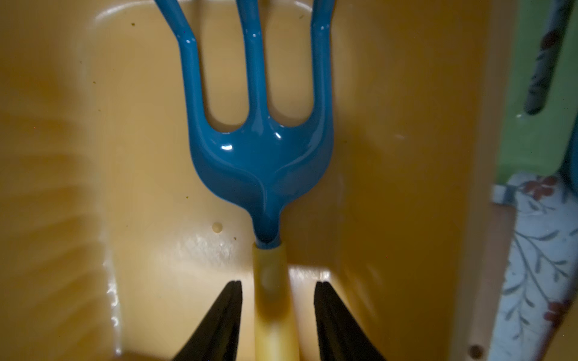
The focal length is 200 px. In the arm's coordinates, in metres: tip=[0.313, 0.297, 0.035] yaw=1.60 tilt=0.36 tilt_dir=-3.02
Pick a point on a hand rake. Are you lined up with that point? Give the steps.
Hand rake: pixel (261, 156)
Spot straight below the gripper: (282, 290)
Error right in the picture ≈ -0.010 m
Error up in the picture ≈ 0.059 m
Picture right, in the arm's axes = (cos(yaw), sin(yaw)) = (cos(1.60), sin(1.60)) = (-0.029, 1.000)
Picture up, in the arm's axes = (-sin(yaw), cos(yaw)) = (-1.000, -0.029)
Move = error right × picture right + error up × picture up = -0.010 × (-0.029, 1.000) + 0.059 × (-1.000, -0.029) = (-0.059, -0.012) m
New position = tip + move = (0.313, 0.297) + (-0.059, -0.012) = (0.254, 0.285) m
Length of the move = √((-0.059)² + (-0.012)²) = 0.060 m
Lined up (within 0.02 m)? 0.060 ≥ 0.02, so no
